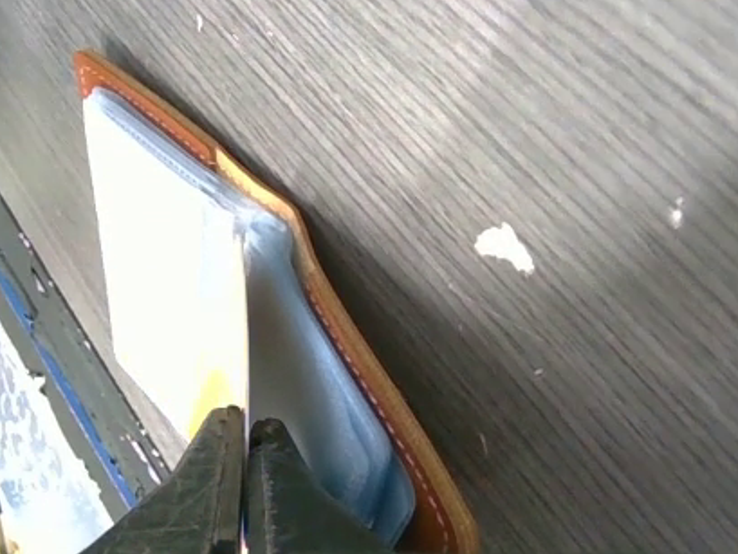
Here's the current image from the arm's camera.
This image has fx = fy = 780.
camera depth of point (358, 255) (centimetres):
14.5
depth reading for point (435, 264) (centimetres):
13.0
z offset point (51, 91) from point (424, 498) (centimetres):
9.7
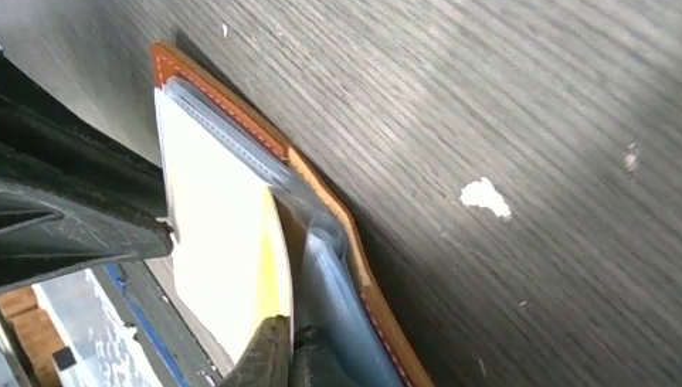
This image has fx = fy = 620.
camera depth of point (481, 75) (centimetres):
9.7
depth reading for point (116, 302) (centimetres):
38.5
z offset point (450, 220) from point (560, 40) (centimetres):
2.9
